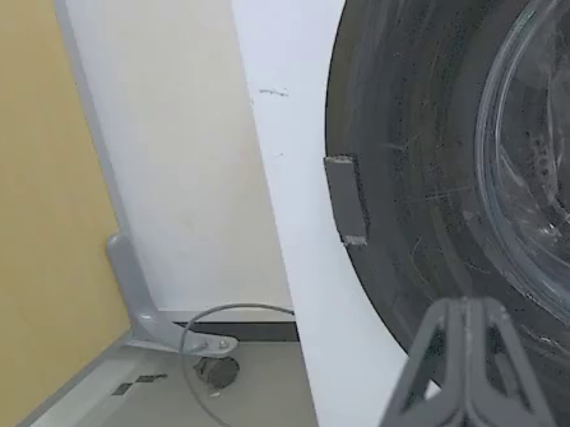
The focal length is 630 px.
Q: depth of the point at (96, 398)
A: About 1.17 meters.
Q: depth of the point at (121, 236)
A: About 1.20 meters.
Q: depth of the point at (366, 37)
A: About 0.39 meters.
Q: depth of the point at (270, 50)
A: About 0.44 meters.
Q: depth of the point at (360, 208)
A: About 0.42 meters.
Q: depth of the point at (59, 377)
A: About 1.09 meters.
